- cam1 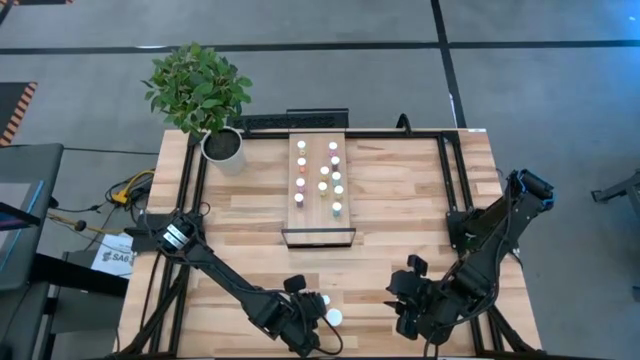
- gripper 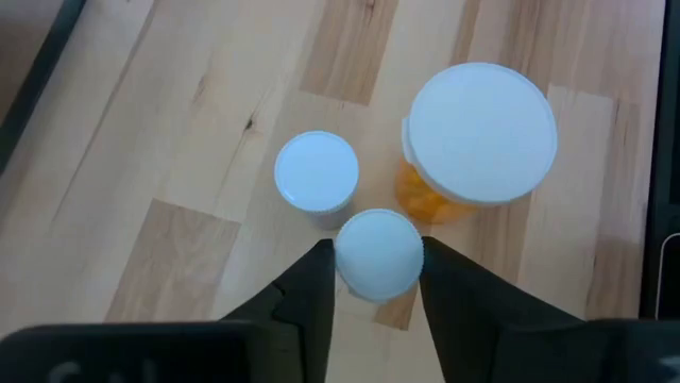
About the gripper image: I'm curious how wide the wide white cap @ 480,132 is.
4.4 centimeters
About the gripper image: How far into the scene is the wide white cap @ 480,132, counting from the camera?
10.2 centimeters
